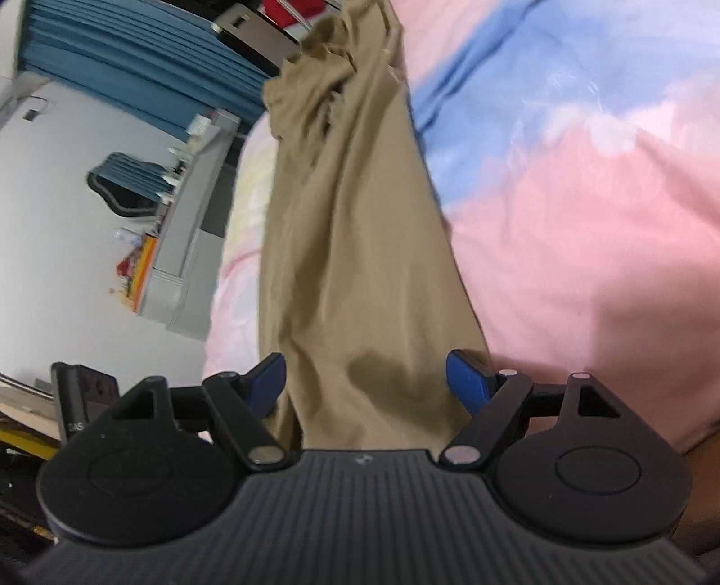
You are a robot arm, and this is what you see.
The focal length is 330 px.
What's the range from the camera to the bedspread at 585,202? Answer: 0.131 meters
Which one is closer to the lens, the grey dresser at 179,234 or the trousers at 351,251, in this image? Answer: the trousers
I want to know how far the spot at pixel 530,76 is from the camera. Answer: 0.173 meters
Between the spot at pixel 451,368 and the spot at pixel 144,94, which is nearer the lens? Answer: the spot at pixel 451,368
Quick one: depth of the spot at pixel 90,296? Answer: 1.223 meters
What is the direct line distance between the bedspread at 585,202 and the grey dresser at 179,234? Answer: 1.477 meters
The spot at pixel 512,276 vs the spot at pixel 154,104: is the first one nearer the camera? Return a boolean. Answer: true
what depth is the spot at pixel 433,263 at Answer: 0.183 meters
